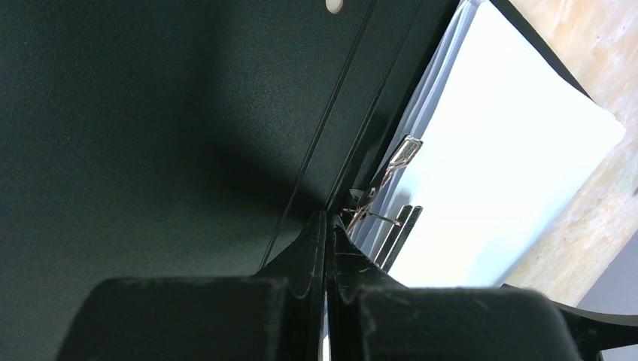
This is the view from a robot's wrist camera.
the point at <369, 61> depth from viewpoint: 12.9 cm.
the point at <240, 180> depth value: 12.6 cm.
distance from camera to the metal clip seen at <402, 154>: 14.9 cm.
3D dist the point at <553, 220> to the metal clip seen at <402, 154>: 25.4 cm.
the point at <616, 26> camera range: 20.9 cm.
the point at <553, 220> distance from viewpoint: 31.3 cm.
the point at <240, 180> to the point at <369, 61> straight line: 6.9 cm.
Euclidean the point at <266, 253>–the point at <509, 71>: 15.3 cm.
